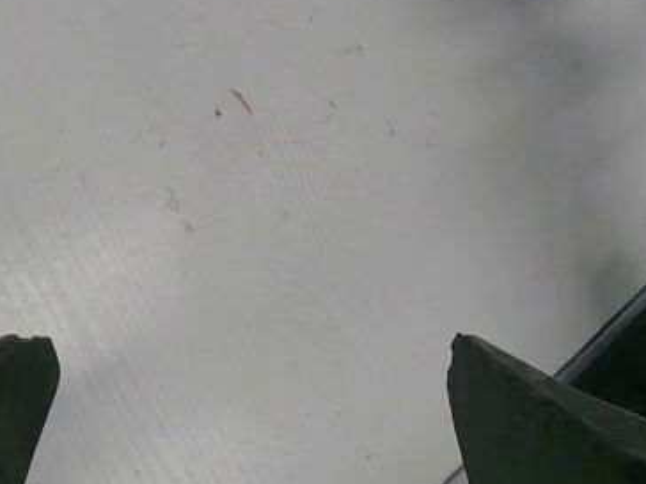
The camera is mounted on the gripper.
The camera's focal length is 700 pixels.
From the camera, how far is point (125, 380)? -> 28.5 centimetres.
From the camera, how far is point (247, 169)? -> 33.9 centimetres.
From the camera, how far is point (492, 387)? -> 12.5 centimetres.
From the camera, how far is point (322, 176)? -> 36.6 centimetres.
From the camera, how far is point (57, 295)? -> 27.4 centimetres.
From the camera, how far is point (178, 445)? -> 29.5 centimetres.
